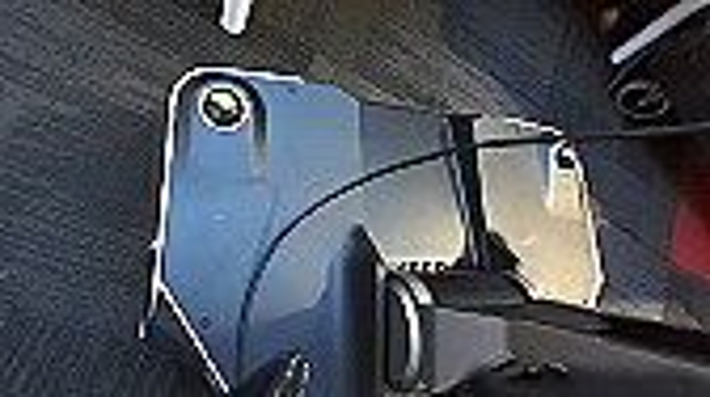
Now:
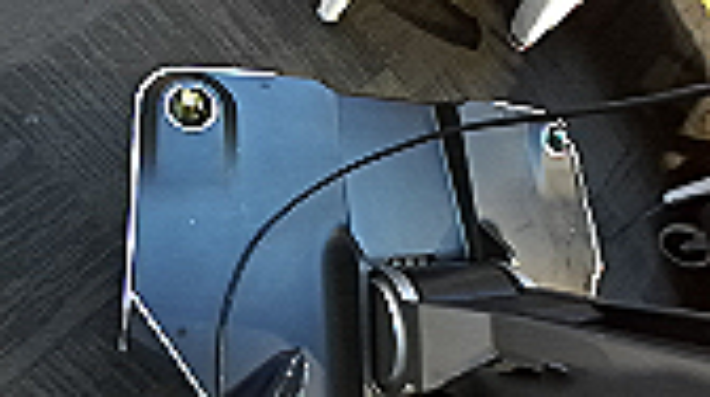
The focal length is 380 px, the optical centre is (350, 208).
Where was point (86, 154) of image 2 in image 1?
[68, 283]
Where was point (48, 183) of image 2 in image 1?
[48, 328]
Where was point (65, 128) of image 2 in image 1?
[34, 270]
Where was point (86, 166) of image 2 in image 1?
[75, 295]
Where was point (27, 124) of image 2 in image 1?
out of view
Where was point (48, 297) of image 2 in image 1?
out of view
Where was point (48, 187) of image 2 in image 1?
[50, 332]
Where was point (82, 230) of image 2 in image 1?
[103, 353]
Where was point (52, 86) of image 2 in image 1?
out of view
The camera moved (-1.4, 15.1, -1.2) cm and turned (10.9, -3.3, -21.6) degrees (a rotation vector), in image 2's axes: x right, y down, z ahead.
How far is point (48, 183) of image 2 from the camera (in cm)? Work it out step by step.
In image 1: (48, 328)
Lens distortion: small
Without the rotation = (48, 328) rotated by (-10.9, 3.3, 21.6) degrees = (32, 283)
Parallax in y = 283 - 183 = 100 px
Pixels from centre = 283 - 208 = 75 px
Depth = (focal length * move down - pixels from centre * move ahead) / parallax = (380 * 15.1 - 75 * (-1.2)) / 100 = (5738 - (-90)) / 100 = 5828 / 100 = 58.3 cm
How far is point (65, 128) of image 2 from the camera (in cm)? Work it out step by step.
In image 1: (34, 270)
Lens distortion: small
Without the rotation = (34, 270) rotated by (-10.9, 3.3, 21.6) degrees = (50, 224)
Parallax in y = 224 - 128 = 96 px
Pixels from centre = 224 - 208 = 16 px
Depth = (focal length * move down - pixels from centre * move ahead) / parallax = (380 * 15.1 - 16 * (-1.2)) / 96 = (5738 - (-19.2)) / 96 = 5757.2 / 96 = 60.0 cm
